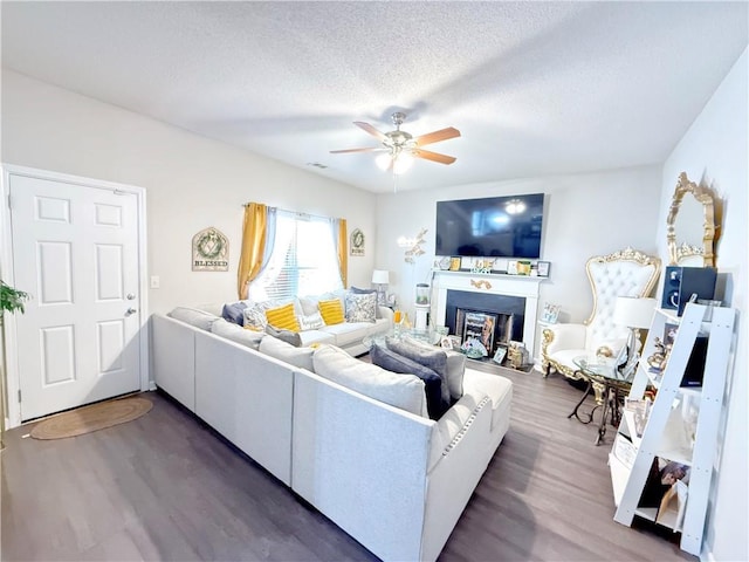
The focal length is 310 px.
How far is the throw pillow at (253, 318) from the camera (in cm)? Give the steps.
Endpoints: (255, 302), (255, 330)
Actual size ≈ 30.3 cm
Apparent size = 330 - 302 = 28 px
Depth = focal length * actual size / apparent size = 310 * 30.3 / 28 = 335.5 cm
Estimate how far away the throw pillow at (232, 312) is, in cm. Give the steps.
Endpoints: (222, 308), (246, 308)
Actual size ≈ 26.1 cm
Apparent size = 246 - 222 = 24 px
Depth = focal length * actual size / apparent size = 310 * 26.1 / 24 = 337.1 cm
